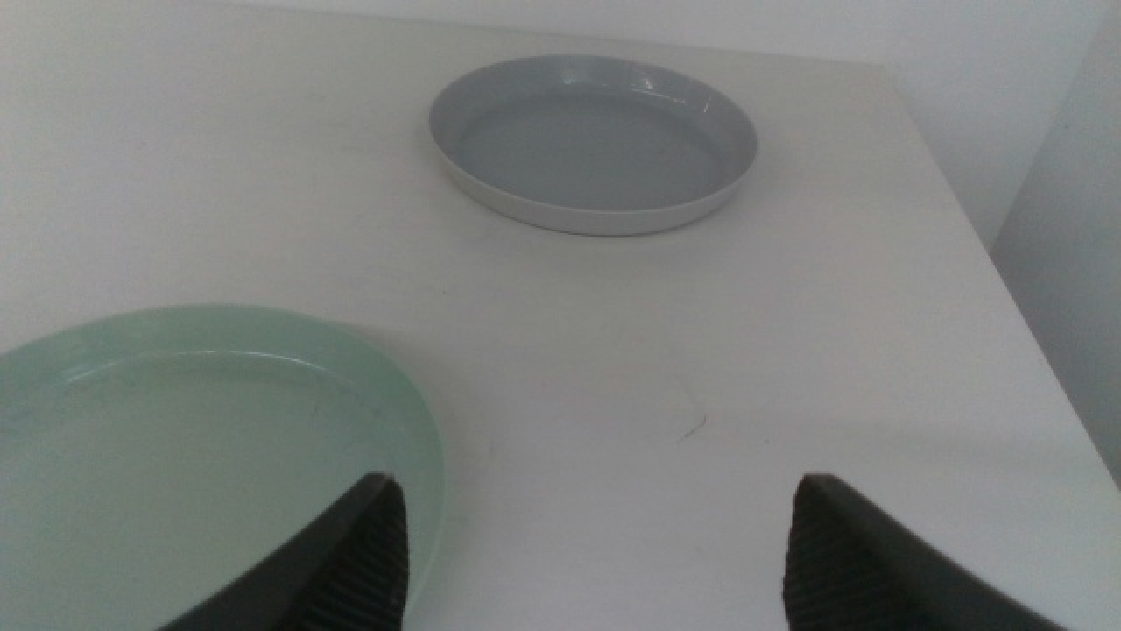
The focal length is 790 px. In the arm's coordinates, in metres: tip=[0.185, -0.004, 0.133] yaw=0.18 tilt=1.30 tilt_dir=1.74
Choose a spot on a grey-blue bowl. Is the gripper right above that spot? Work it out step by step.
Grey-blue bowl: pixel (598, 142)
Spot straight below the gripper: below the image
Error right in the image ~ 0.018 m
Error up in the image ~ 0.375 m
Image right, in the arm's axes = (cos(yaw), sin(yaw)) = (cos(0.18), sin(0.18)) = (0.984, 0.179)
Image up, in the arm's axes = (-sin(yaw), cos(yaw)) = (-0.179, 0.984)
Move = error right * image right + error up * image up = 0.018 * (0.984, 0.179) + 0.375 * (-0.179, 0.984) = (-0.049, 0.372) m
New position = tip + move = (0.185, -0.004) + (-0.049, 0.372) = (0.136, 0.368) m
Length of the move = sqrt((-0.049)**2 + 0.372**2) = 0.375 m
Lined up (within 0.02 m)? 0.375 >= 0.02, so no
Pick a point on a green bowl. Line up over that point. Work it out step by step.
Green bowl: pixel (193, 456)
Spot straight below the gripper: below the image
Error right in the image ~ -0.130 m
Error up in the image ~ 0.117 m
Image right, in the arm's axes = (cos(yaw), sin(yaw)) = (cos(0.18), sin(0.18)) = (0.984, 0.179)
Image up, in the arm's axes = (-sin(yaw), cos(yaw)) = (-0.179, 0.984)
Move = error right * image right + error up * image up = -0.130 * (0.984, 0.179) + 0.117 * (-0.179, 0.984) = (-0.149, 0.092) m
New position = tip + move = (0.185, -0.004) + (-0.149, 0.092) = (0.036, 0.088) m
Length of the move = sqrt((-0.149)**2 + 0.092**2) = 0.175 m
Lined up to begin with (within 0.02 m)? 0.175 >= 0.02, so no
